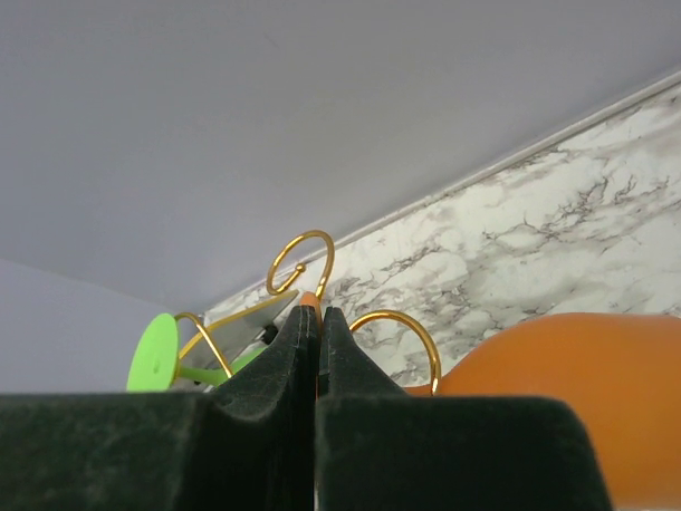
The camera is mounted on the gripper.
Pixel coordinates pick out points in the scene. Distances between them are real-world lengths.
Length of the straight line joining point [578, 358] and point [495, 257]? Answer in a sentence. The segment joining point [578, 358] and point [495, 257] has a length of 40.3 cm.
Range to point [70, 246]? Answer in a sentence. The camera is separated from point [70, 246] by 73.4 cm.
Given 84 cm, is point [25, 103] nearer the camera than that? yes
